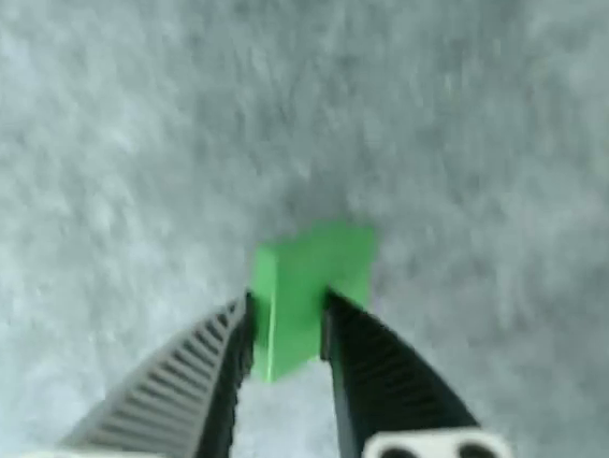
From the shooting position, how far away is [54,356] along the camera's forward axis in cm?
13.8

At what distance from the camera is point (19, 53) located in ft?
0.331

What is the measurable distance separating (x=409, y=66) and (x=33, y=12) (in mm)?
77

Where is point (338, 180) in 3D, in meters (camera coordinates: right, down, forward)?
(0.008, -0.011, 0.113)

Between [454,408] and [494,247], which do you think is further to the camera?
[494,247]

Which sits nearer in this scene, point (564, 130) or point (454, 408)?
point (454, 408)

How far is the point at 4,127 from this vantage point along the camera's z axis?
0.107 metres

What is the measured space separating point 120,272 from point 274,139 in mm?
52

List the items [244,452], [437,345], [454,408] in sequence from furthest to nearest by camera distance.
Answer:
1. [244,452]
2. [437,345]
3. [454,408]

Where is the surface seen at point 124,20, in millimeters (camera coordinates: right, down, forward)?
(-37, -42, 99)

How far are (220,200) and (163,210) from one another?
0.046 feet

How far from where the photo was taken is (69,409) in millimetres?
150

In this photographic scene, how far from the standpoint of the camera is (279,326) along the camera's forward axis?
117 millimetres

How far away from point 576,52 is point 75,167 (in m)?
0.112

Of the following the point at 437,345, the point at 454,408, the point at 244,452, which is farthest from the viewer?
the point at 244,452

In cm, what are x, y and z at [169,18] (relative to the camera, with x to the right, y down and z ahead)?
(-2.7, -4.3, 9.9)

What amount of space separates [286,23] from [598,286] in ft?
0.340

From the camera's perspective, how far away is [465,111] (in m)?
0.107

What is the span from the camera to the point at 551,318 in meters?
0.134

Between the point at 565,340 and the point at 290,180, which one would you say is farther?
the point at 565,340

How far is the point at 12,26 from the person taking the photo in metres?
0.098

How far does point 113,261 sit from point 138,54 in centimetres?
5.1

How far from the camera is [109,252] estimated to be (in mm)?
120
